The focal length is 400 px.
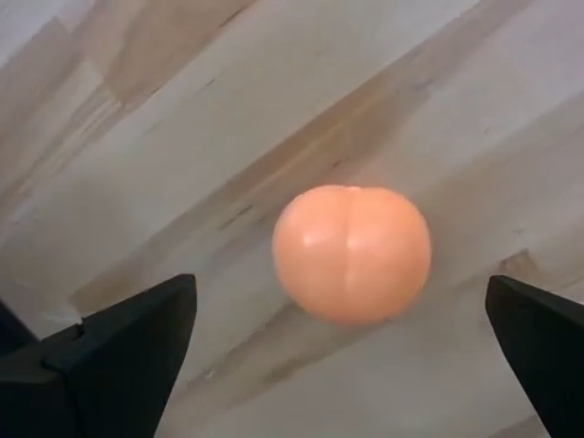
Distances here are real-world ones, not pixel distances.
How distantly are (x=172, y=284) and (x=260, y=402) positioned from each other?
12.8 cm

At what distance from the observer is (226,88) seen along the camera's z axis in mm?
152

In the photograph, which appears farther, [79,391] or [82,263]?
[82,263]

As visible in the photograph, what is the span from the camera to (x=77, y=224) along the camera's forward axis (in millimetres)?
175

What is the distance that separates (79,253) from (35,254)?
0.021m

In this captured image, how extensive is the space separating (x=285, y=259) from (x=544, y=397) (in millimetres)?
77

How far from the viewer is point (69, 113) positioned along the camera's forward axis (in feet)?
0.524

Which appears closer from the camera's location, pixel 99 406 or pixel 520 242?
pixel 99 406

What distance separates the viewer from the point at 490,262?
0.166 meters

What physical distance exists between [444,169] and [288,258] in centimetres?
7.5

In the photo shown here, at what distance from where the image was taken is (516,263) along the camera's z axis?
165 millimetres

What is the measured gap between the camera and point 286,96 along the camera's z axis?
0.495ft

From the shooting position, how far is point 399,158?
15.5cm

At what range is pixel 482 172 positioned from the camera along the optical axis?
154 mm

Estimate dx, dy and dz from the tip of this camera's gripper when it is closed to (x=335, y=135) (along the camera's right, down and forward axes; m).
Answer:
(0.003, -0.053, 0.045)

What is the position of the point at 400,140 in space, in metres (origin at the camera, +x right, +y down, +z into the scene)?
(0.043, -0.031, 0.153)

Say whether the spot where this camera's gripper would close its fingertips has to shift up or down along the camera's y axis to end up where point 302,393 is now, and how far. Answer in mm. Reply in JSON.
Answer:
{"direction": "down", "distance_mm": 68}

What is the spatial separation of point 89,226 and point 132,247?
0.066 feet

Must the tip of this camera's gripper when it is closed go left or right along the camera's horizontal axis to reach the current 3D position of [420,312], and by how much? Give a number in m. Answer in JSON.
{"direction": "right", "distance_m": 0.044}

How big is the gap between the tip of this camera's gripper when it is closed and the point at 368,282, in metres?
0.014

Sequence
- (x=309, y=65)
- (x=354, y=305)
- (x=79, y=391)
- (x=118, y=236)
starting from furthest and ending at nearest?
(x=118, y=236) → (x=309, y=65) → (x=354, y=305) → (x=79, y=391)

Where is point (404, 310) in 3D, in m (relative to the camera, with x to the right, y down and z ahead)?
(0.052, 0.042, 0.177)

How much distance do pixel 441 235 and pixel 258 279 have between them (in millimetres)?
81

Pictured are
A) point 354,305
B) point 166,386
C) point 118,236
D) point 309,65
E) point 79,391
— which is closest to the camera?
point 79,391

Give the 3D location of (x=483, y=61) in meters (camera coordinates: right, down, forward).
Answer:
(0.070, -0.058, 0.141)

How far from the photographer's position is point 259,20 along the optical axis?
5.63 inches

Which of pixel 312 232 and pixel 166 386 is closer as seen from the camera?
pixel 166 386
